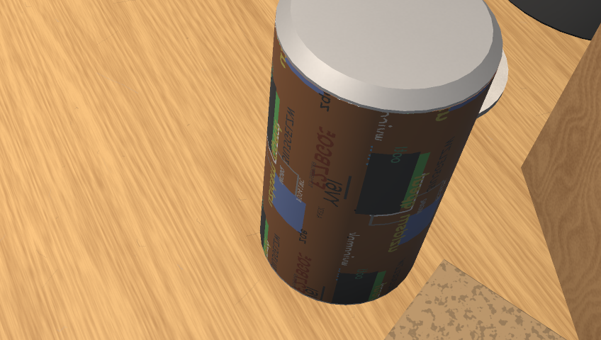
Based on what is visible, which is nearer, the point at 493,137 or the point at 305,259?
the point at 305,259

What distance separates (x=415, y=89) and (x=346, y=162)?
0.032 m

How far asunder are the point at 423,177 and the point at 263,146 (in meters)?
0.124

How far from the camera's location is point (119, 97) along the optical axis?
0.335 meters

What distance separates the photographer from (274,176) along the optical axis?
239 mm

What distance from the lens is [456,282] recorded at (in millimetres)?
265

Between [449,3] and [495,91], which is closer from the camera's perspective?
[449,3]

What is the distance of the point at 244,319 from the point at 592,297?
0.436 feet

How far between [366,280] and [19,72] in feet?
0.648

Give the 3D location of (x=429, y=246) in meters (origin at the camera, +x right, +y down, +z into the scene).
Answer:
(0.054, 0.033, 0.300)

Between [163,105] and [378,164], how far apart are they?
160mm

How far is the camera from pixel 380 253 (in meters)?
0.245

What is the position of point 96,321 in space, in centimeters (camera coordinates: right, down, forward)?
(-7.7, 5.7, 26.7)

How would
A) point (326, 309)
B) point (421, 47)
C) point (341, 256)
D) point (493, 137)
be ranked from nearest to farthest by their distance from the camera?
point (421, 47), point (341, 256), point (326, 309), point (493, 137)

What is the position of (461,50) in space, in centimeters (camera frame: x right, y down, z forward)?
(4.4, -3.3, 19.4)

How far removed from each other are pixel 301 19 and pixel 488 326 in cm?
13.3

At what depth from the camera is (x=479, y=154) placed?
33.2cm

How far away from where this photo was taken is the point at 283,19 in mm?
199

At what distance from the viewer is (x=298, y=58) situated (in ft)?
0.627

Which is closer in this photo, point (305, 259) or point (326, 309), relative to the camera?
point (305, 259)

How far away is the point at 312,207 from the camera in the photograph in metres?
0.229

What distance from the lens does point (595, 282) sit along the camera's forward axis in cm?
26.6

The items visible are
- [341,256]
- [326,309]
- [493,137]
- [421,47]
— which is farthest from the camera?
[493,137]
